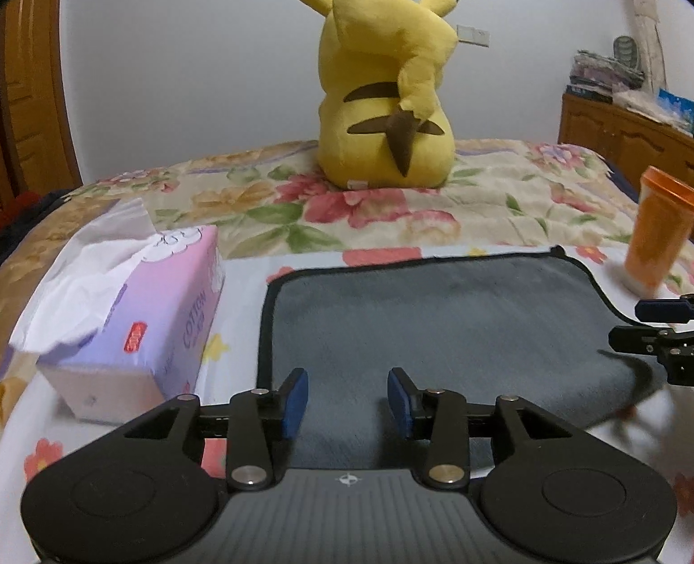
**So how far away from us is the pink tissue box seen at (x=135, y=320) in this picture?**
approximately 15.1 centimetres

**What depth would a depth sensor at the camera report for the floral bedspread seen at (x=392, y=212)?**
approximately 43.4 centimetres

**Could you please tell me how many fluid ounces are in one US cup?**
8 US fluid ounces

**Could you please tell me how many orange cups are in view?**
There is one orange cup in view.

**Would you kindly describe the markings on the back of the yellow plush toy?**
Dark brown stripes

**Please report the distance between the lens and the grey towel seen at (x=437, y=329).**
approximately 21.2 centimetres

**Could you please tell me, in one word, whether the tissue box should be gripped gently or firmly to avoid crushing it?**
Gently

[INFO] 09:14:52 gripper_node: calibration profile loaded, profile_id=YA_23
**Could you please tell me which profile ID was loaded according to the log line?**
The loaded profile ID was YA_23.

